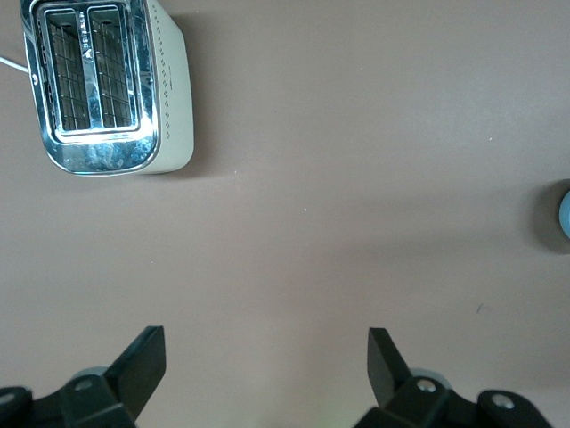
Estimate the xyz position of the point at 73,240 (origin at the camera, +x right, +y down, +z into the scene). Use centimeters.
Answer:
(-39.2, 4.1, 62.7)

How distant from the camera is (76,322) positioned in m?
0.65

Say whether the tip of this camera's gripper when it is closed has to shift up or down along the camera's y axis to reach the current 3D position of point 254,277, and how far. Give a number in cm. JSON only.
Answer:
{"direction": "down", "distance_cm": 4.7}

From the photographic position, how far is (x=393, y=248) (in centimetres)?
61.7

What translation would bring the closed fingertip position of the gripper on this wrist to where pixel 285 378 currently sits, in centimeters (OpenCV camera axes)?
(0.6, 24.2, 48.7)

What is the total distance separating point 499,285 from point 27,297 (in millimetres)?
873

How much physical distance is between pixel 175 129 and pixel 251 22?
0.24 meters

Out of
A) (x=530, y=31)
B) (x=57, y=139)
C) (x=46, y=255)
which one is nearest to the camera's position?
(x=57, y=139)

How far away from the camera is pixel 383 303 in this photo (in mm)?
630

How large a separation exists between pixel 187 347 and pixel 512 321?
60.5cm

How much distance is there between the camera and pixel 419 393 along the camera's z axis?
10.0cm

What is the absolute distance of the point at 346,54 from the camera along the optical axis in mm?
579

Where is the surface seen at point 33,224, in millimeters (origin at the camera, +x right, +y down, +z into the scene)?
(-465, 12, 625)

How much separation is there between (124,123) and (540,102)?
2.180 feet

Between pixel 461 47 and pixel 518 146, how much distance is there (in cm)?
19.5

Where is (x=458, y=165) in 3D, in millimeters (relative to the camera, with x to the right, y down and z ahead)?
(297, -91, 597)

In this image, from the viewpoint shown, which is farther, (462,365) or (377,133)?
(462,365)

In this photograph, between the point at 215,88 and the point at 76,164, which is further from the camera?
the point at 215,88

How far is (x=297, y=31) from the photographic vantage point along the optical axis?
1.889 ft

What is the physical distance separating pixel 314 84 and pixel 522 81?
0.35 m

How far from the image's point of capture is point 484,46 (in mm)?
573

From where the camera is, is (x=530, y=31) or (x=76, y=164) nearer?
(x=76, y=164)

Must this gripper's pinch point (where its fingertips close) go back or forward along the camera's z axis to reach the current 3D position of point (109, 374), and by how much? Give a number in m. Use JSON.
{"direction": "back", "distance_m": 0.048}

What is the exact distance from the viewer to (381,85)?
58.4 centimetres

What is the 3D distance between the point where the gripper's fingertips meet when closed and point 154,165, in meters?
0.36

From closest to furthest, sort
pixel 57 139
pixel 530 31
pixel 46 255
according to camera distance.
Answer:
pixel 57 139 < pixel 530 31 < pixel 46 255

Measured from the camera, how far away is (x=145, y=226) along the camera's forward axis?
0.62 metres
